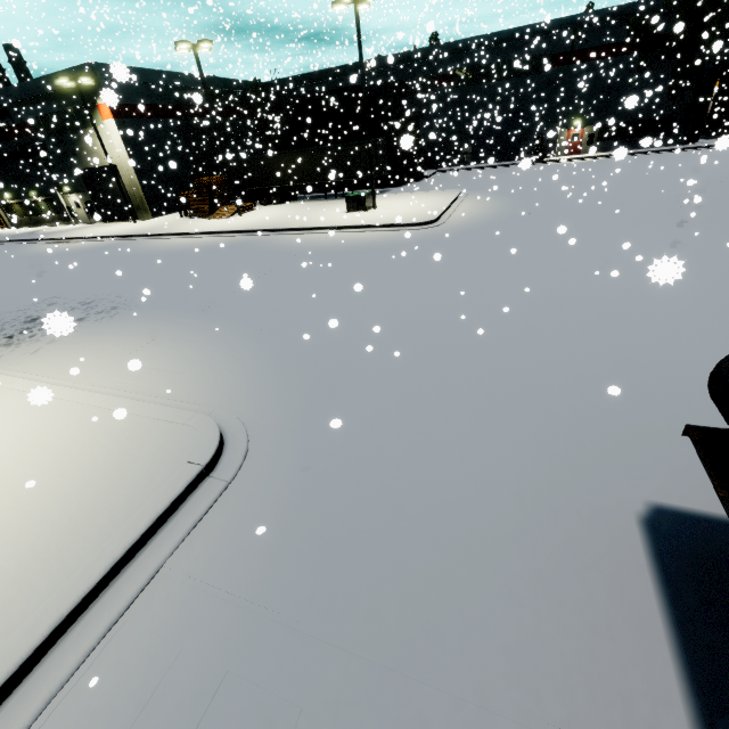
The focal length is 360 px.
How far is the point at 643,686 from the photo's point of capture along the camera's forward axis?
308cm

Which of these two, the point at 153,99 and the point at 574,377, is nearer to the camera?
the point at 574,377

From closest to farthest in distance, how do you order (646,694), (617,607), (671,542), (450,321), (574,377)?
(646,694)
(617,607)
(671,542)
(574,377)
(450,321)

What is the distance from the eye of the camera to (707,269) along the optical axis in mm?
10188

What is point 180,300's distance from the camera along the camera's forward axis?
43.2 feet

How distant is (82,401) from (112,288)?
10.2 metres

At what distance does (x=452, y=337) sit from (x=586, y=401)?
3172 millimetres

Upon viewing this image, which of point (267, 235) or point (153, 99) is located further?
point (153, 99)

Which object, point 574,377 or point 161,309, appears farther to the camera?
point 161,309

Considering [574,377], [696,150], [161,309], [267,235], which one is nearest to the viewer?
[574,377]

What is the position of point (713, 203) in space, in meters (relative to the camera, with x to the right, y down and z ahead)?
(15.43, -7.12, 16.11)

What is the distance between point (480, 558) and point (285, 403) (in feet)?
14.3

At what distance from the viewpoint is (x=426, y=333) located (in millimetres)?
8883

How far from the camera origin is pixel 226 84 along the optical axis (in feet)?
126

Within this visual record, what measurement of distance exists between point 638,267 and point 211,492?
41.9 ft

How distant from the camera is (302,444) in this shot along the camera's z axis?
606 centimetres

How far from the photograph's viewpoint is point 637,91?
3306 centimetres

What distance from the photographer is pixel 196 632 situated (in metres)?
3.82

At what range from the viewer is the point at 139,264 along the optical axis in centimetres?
1873

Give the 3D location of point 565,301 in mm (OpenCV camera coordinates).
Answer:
(5244, -1649, 9508)

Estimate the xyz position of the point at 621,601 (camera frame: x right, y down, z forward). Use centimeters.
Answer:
(255, 236, 362)

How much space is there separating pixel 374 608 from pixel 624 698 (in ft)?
7.28

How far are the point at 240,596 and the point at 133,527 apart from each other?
1.76 metres
